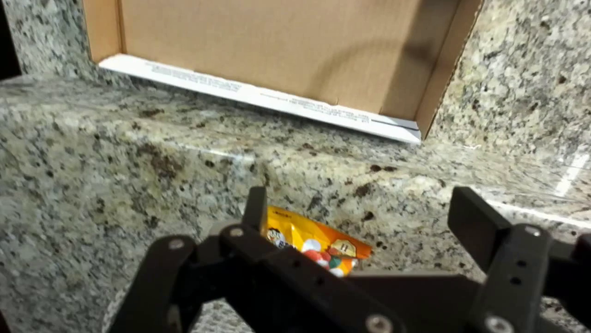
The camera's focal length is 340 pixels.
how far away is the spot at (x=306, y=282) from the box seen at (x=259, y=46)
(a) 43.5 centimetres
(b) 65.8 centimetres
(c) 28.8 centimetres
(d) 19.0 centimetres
c
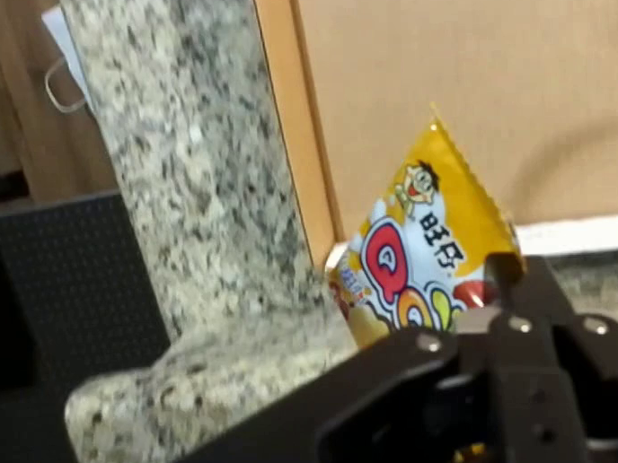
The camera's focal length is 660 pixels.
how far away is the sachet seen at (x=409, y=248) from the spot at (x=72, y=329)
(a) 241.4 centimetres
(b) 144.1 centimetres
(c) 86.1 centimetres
b
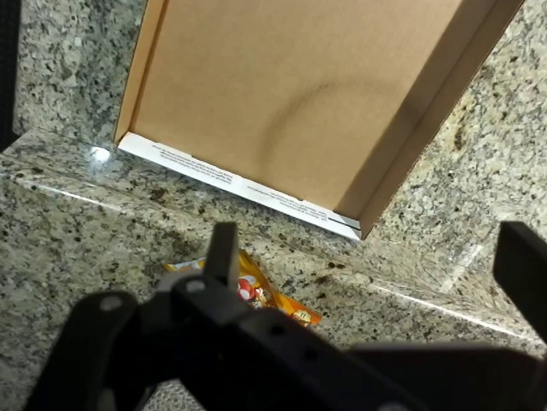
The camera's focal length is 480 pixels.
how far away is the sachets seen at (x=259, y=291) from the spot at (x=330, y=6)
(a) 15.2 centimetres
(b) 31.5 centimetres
b
